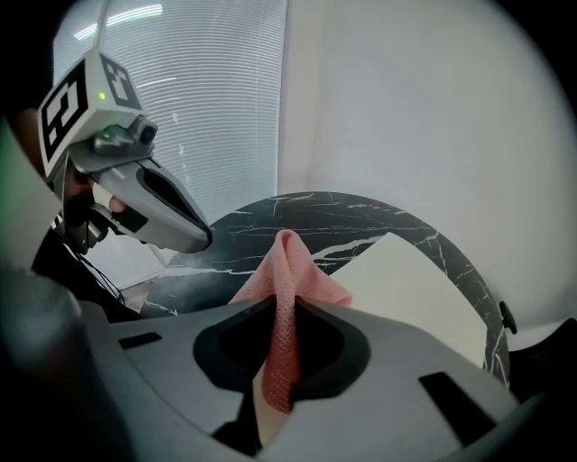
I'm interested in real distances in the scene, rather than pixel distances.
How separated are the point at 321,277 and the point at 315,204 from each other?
290mm

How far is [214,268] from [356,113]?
103.2 centimetres

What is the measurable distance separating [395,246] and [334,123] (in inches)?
38.40

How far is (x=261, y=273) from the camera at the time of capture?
0.424ft

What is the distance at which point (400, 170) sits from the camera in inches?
22.27

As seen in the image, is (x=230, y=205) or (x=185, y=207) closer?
(x=185, y=207)

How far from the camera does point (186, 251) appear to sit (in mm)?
105

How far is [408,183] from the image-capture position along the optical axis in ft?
1.801

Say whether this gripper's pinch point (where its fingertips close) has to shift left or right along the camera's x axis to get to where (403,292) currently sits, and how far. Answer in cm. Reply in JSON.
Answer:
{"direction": "right", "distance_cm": 13.8}

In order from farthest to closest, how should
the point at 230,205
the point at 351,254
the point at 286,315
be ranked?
the point at 230,205, the point at 351,254, the point at 286,315

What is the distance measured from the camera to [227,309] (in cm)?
7.5

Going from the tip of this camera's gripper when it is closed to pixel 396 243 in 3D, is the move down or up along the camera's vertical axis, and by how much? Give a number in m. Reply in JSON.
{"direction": "up", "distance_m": 0.032}

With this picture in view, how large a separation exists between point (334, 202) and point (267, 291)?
360mm

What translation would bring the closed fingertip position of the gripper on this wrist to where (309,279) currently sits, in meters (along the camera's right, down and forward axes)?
(0.028, -0.005, 0.019)

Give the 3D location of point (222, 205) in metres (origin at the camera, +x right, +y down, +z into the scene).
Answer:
(-0.479, -0.180, 0.926)

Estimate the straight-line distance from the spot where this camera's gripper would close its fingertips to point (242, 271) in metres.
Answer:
0.117

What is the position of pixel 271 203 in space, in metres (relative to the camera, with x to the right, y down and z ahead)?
(-0.045, -0.074, 0.374)

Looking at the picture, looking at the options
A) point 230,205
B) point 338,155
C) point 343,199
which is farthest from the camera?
point 230,205

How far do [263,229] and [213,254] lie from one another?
11.2 centimetres

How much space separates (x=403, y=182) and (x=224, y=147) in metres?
1.054

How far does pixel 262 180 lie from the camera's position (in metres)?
1.005

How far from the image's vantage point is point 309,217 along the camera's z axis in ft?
1.084

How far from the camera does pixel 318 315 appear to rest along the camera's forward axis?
71mm

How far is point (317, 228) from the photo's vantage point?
29.9 centimetres

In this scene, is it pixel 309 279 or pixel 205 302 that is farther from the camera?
pixel 205 302

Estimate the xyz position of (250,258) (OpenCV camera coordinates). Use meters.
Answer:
(-0.064, 0.049, 0.224)
